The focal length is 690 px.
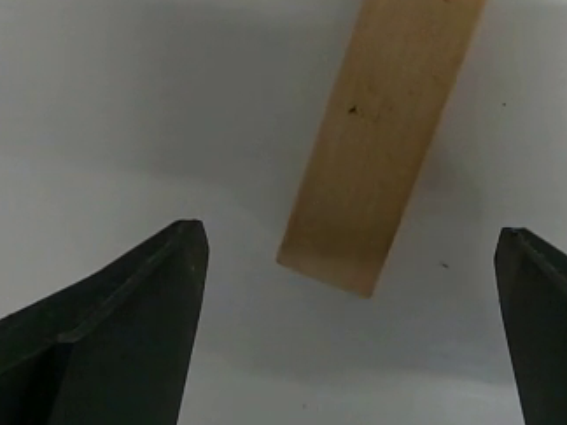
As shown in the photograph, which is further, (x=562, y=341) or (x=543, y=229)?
(x=543, y=229)

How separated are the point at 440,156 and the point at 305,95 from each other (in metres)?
0.036

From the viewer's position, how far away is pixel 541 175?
157 millimetres

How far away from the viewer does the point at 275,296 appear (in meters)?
0.185

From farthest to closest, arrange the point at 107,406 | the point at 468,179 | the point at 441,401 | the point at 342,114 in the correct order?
the point at 441,401 → the point at 468,179 → the point at 342,114 → the point at 107,406

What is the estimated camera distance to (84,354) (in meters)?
0.089

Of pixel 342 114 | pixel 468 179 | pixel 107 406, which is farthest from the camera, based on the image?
pixel 468 179

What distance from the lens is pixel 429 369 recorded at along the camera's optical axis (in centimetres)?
18.1

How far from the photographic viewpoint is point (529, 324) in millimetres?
117

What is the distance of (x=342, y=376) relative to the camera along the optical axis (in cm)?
18.8

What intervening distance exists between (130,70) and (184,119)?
0.72 inches

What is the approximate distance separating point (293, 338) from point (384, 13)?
89 millimetres

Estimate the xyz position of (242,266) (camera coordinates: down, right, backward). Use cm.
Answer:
(1.4, -1.0, -18.4)

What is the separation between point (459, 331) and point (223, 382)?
0.218ft

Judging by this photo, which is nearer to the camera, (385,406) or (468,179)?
(468,179)

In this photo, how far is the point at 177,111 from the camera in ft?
0.574

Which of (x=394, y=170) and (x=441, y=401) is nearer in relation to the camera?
(x=394, y=170)

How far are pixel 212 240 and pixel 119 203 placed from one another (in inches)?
1.05

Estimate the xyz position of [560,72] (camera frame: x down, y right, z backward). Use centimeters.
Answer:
(-3.2, 6.3, -14.9)

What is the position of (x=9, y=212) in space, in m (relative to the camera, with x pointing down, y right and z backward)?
(0.000, -0.074, -0.196)

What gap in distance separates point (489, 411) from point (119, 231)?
4.25 inches

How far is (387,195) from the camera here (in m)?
0.148

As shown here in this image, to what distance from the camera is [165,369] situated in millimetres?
124
